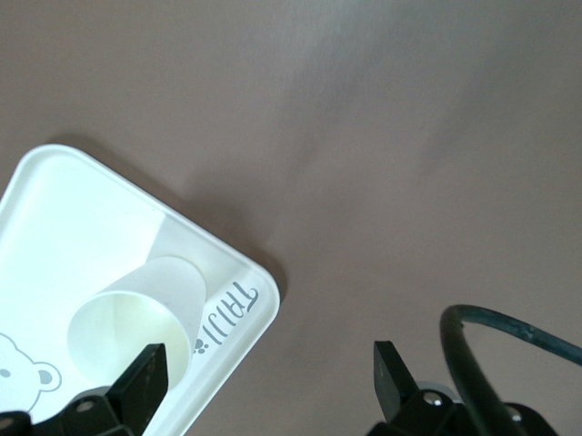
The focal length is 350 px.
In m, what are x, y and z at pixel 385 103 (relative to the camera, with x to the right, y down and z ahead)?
(0.066, -0.084, 0.252)

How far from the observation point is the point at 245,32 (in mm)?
239

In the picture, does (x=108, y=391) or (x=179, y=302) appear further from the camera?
(x=179, y=302)

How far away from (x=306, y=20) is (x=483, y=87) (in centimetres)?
13.4

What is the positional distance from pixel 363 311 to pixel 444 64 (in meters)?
0.20

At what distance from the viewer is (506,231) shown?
277 millimetres

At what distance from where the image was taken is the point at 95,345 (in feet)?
0.73

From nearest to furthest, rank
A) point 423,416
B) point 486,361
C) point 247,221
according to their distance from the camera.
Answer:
point 423,416 → point 247,221 → point 486,361

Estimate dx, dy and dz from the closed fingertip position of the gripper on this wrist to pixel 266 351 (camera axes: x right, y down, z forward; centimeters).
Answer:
(-1.2, 5.5, 14.3)

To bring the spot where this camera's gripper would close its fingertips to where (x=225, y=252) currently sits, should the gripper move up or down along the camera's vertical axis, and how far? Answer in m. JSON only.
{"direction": "up", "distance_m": 0.033}

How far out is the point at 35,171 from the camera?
25.7 cm

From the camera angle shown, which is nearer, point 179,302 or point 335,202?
point 179,302

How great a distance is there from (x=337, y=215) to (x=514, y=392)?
0.24 metres

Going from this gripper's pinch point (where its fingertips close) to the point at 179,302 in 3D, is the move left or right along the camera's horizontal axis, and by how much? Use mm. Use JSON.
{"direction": "left", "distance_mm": 61}

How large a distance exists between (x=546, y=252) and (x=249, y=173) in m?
0.25

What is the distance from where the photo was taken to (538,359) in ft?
1.01

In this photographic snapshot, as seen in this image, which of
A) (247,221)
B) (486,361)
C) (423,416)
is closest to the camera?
(423,416)

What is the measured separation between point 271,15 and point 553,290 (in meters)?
0.31

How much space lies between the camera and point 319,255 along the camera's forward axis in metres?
0.28

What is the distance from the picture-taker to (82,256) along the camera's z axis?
279 millimetres

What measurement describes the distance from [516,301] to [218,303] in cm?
24.9

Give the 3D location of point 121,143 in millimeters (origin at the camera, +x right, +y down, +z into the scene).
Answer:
(-127, -57, 259)

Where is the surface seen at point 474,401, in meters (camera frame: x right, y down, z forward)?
(0.047, 0.048, 0.091)

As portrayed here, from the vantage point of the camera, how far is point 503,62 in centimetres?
24.4

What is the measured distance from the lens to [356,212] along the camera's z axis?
273 millimetres

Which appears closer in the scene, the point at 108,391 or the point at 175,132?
the point at 108,391

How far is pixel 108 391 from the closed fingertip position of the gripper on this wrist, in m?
0.07
